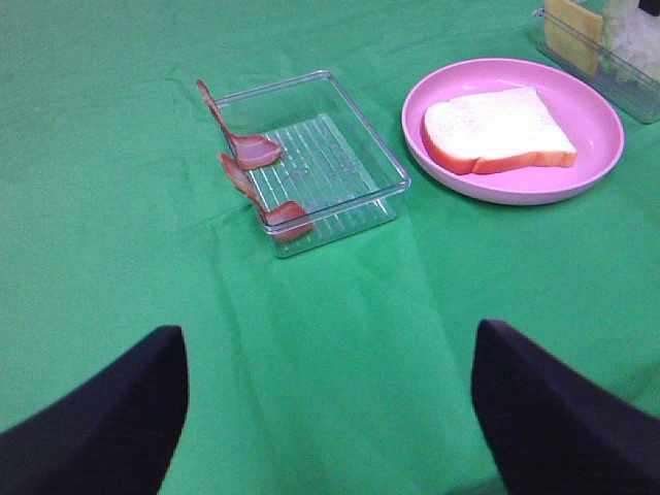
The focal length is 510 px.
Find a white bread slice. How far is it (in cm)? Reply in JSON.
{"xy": [496, 131], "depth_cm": 50.5}
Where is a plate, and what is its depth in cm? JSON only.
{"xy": [585, 116], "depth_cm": 53.3}
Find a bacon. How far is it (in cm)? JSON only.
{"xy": [255, 152], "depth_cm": 53.3}
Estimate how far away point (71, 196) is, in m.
0.507
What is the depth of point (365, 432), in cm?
34.6
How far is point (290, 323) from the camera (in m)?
0.402
